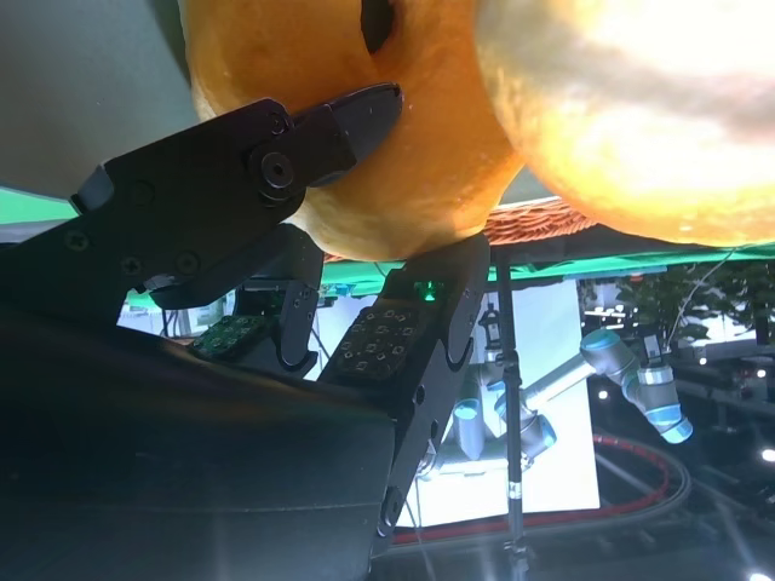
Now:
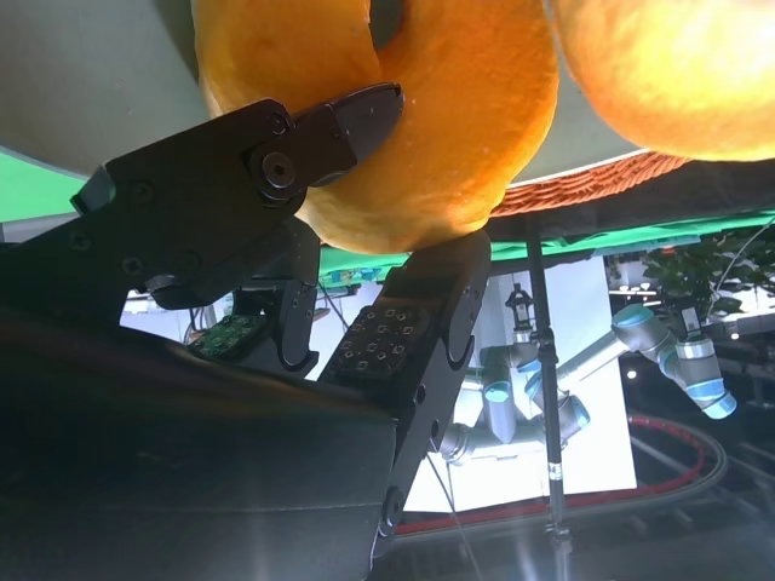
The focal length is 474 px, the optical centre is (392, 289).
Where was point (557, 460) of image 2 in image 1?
[517, 480]
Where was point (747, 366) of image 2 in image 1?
[712, 390]
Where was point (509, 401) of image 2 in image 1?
[478, 418]
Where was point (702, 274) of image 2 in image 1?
[673, 300]
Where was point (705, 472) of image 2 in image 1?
[669, 494]
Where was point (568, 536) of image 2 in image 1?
[526, 554]
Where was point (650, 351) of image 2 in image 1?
[616, 374]
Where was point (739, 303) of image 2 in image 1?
[706, 329]
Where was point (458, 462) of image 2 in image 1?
[426, 477]
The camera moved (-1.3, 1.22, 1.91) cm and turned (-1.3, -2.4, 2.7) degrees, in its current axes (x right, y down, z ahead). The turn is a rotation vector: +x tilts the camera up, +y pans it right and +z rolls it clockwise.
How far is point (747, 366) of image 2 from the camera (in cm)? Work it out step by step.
In image 1: (712, 390)
Lens distortion: small
Without the rotation = (712, 390) rotated by (1.3, 2.4, -2.7) degrees = (745, 366)
Parallax in x = 745 - 747 = -2 px, too small to triangulate
Estimated depth ≈ 417.8 cm
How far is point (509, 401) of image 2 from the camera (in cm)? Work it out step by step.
In image 1: (478, 418)
Lens distortion: small
Without the rotation = (478, 418) rotated by (1.3, 2.4, -2.7) degrees = (504, 403)
Parallax in x = 504 - 509 = -5 px, too small to triangulate
Estimated depth ≈ 155.5 cm
